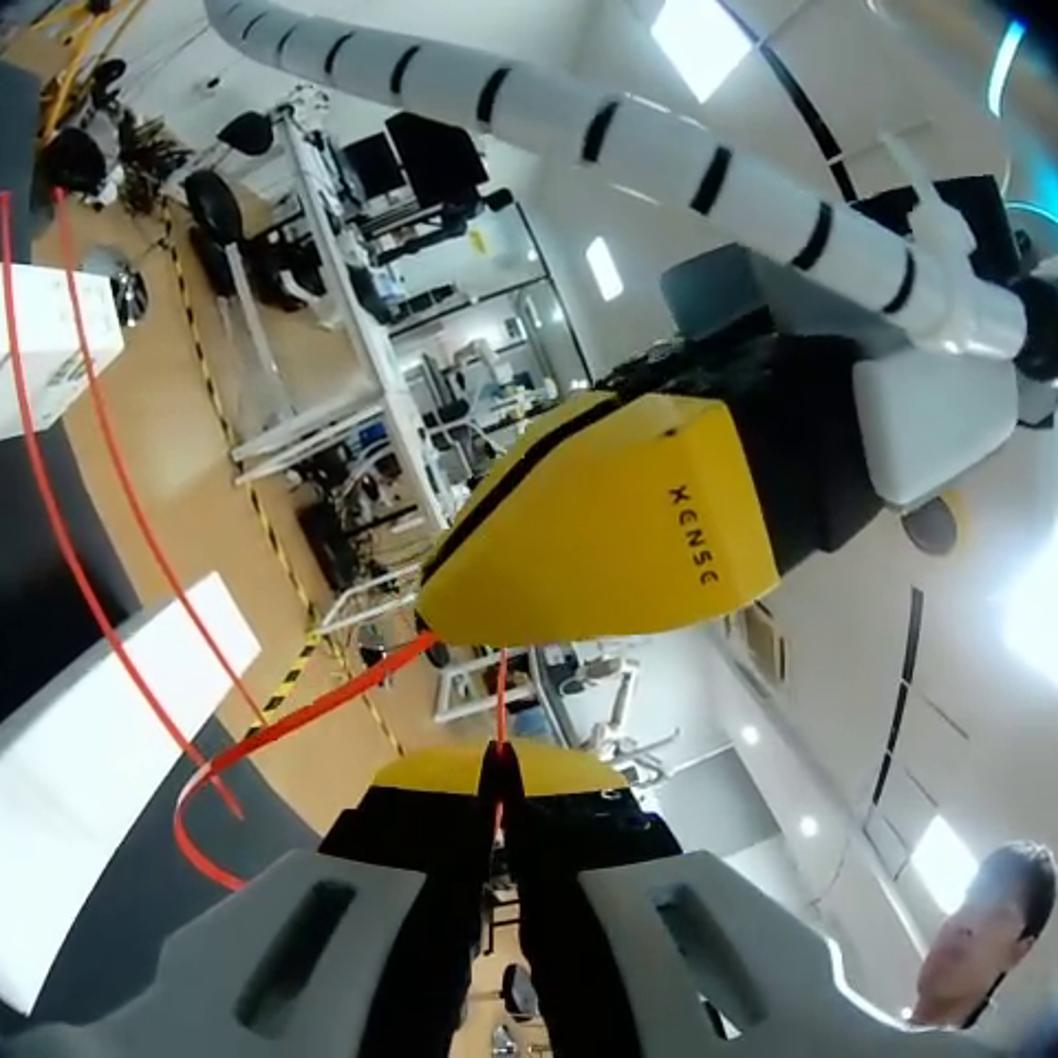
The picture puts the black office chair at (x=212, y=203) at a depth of 95 centimeters.
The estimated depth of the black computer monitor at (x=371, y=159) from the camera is 162 centimeters.
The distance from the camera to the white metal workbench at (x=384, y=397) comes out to 158 centimeters.
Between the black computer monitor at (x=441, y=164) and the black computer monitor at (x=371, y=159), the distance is 36 centimeters.
